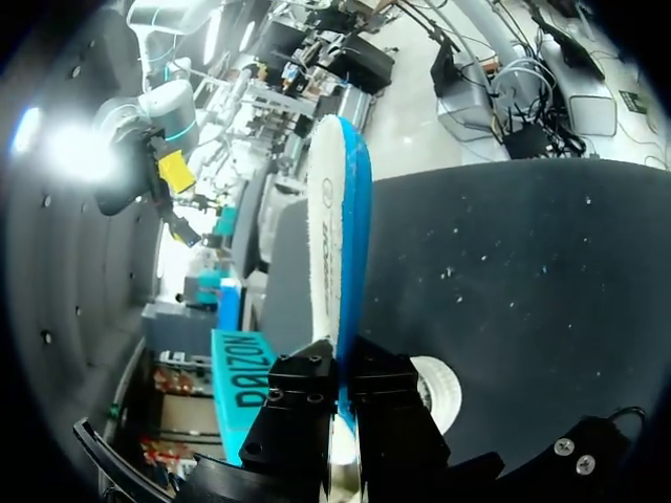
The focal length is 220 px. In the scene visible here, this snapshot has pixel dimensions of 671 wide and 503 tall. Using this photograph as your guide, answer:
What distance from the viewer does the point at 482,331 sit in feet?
0.46

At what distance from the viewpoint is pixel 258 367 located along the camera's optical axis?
0.42 metres

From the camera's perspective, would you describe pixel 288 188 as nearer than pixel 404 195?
No

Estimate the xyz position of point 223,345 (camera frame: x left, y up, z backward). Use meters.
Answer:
(0.296, -0.220, -0.469)

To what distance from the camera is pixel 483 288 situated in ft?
0.49

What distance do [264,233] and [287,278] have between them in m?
0.79

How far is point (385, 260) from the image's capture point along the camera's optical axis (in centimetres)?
25.0

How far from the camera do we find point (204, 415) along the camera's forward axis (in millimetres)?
2590

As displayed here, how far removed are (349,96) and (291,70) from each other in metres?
0.72

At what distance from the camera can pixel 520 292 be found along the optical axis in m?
0.12

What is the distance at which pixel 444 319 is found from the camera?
175mm

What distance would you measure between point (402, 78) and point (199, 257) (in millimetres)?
4950

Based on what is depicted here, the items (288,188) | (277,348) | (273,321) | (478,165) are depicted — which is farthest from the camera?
(288,188)

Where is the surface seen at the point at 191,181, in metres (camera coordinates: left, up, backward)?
(0.131, 0.066, -0.152)

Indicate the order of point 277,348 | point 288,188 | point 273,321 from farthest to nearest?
1. point 288,188
2. point 273,321
3. point 277,348

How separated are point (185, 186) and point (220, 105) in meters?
1.73

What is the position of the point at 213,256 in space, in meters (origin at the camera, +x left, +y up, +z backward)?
(2.939, 0.033, -4.471)

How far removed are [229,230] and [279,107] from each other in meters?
1.58

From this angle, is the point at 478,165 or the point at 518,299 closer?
the point at 518,299

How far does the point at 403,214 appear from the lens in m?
0.24

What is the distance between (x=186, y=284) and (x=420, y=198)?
193.5 centimetres

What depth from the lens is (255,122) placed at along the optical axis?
9.905 ft

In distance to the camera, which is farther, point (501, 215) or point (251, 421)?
point (251, 421)
